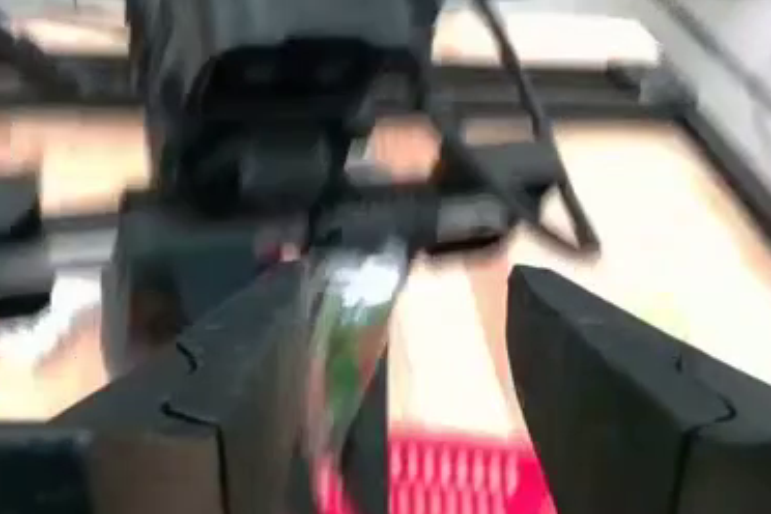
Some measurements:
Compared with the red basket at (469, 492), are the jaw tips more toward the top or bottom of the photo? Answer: top
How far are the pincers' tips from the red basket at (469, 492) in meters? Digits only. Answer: 0.207
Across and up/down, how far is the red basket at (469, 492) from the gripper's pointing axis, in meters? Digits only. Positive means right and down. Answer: 0.041, 0.166
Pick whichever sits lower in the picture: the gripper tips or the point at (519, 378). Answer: the point at (519, 378)
